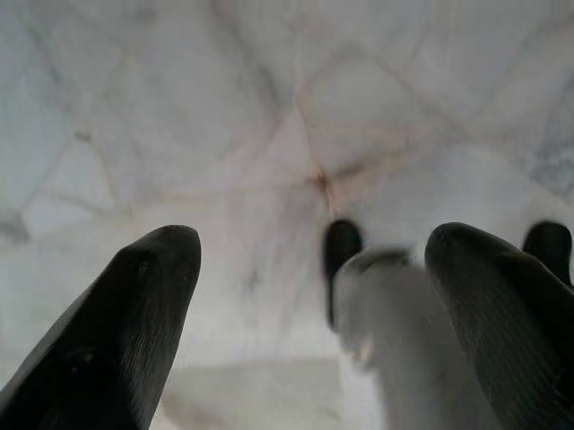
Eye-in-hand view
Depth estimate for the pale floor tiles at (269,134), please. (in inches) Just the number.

25.7

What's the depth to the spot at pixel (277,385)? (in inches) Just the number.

26.6

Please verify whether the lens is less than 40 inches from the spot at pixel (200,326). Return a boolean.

true

